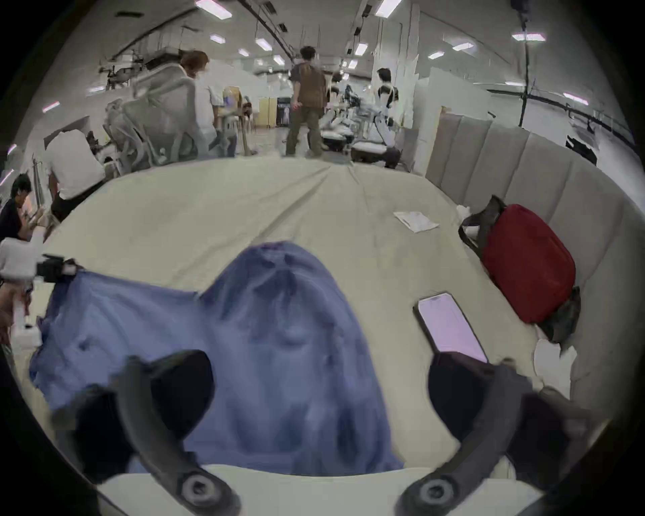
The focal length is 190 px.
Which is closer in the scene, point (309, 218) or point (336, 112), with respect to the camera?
point (309, 218)

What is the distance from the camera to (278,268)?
9.53 inches

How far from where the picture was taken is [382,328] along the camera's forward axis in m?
0.217

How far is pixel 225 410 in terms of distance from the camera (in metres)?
0.127

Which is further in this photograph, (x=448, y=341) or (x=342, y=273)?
(x=342, y=273)

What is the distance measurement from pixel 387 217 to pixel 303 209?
0.193 metres

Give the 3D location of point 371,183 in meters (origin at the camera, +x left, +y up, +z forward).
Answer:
(-0.157, 0.241, 0.579)

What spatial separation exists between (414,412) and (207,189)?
0.647m

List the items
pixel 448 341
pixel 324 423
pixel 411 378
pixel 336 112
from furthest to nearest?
pixel 336 112, pixel 448 341, pixel 411 378, pixel 324 423

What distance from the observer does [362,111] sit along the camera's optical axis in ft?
7.751

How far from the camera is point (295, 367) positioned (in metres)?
0.166

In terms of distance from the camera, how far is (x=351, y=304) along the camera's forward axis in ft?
0.786

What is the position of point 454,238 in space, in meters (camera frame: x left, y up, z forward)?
(-0.316, 0.048, 0.388)

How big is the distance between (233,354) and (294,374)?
2.61 inches

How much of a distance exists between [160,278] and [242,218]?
0.650 feet

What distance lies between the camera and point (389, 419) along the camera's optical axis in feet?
0.452

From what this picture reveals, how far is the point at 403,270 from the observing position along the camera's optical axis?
0.294 m

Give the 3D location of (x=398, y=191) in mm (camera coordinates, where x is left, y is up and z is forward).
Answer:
(-246, 217, 565)

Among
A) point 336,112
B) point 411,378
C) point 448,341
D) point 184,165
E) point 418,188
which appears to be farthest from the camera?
point 336,112

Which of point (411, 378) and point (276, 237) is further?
point (276, 237)

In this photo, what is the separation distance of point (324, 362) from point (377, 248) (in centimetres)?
22.3

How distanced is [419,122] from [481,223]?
2844 mm

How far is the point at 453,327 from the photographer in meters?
0.211
